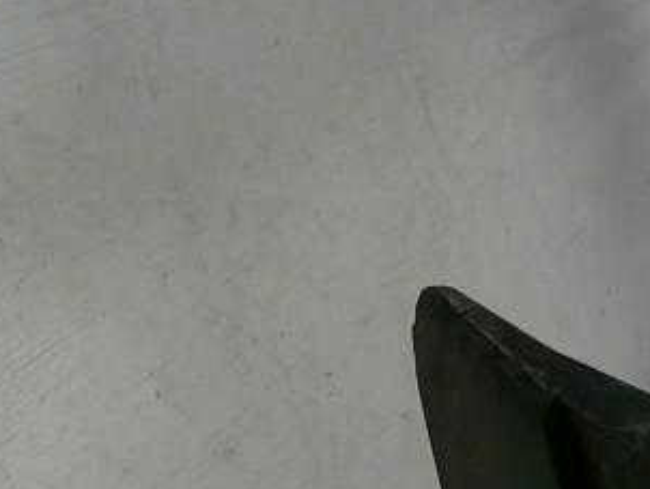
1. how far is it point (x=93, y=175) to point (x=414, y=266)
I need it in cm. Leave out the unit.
19.1
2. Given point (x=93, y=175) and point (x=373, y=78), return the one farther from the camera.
point (x=373, y=78)
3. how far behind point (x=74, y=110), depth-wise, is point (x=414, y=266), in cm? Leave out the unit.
13.8
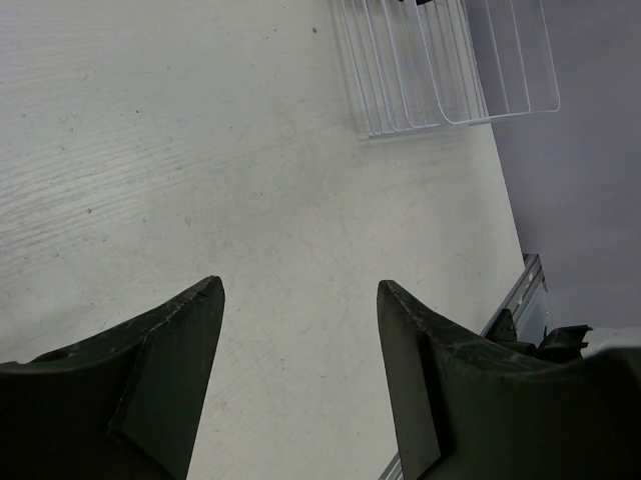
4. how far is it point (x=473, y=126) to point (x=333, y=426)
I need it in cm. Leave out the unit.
52.3
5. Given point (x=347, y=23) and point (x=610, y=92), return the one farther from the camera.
point (x=610, y=92)
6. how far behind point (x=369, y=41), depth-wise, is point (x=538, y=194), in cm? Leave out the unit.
28.1
